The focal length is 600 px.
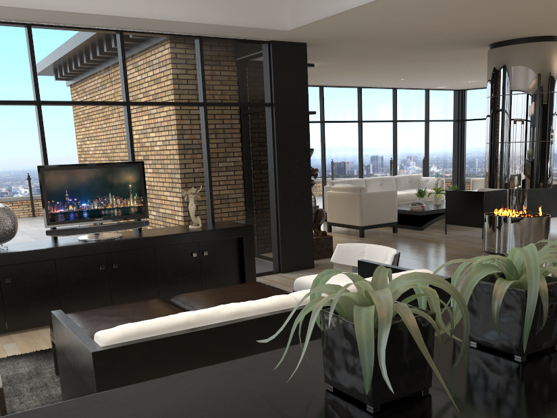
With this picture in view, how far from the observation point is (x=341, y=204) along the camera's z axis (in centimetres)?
1043

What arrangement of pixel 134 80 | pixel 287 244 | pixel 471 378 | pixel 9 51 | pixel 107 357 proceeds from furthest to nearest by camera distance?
pixel 287 244 > pixel 134 80 > pixel 9 51 > pixel 107 357 > pixel 471 378

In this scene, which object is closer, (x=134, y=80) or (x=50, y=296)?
(x=50, y=296)

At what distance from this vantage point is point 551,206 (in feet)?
33.4

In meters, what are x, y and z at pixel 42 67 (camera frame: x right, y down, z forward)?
(-2.24, -1.33, 5.96)

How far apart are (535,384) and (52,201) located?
5.22 metres

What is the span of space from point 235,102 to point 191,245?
1883mm

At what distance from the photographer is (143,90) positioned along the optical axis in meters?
6.47

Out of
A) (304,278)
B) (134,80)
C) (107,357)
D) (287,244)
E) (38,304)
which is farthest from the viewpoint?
(287,244)

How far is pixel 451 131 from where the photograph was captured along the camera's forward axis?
14.4 meters

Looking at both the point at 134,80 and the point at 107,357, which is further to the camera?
the point at 134,80

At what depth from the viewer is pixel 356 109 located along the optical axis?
42.3ft

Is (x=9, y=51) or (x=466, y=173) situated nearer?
(x=9, y=51)

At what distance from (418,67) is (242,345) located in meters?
8.20

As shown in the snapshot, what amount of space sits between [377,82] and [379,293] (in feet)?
38.1

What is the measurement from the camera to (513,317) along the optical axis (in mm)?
1175

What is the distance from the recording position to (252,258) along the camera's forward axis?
20.8 feet

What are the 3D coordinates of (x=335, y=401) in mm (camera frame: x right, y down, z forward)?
(101, 337, 1016)

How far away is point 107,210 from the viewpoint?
19.2 feet

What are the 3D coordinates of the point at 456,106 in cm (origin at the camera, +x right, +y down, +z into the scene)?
(426, -243, 1442)

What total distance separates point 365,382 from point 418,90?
535 inches

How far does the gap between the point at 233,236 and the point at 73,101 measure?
2026 millimetres

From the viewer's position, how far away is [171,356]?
2.52 m
